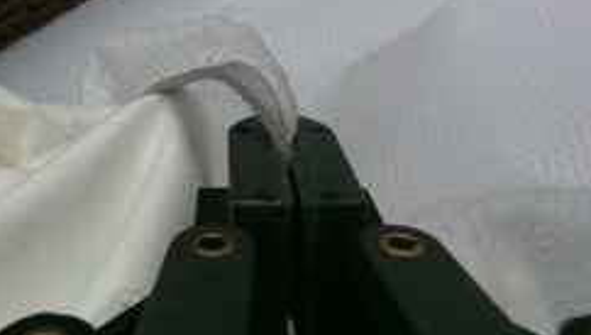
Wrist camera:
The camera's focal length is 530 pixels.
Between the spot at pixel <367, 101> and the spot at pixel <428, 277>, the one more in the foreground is the spot at pixel <428, 277>.
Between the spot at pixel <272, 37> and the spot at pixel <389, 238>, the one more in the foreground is the spot at pixel <389, 238>.
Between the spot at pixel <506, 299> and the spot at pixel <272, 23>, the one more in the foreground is the spot at pixel <506, 299>.
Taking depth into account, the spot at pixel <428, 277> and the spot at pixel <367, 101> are 20.2 cm apart.
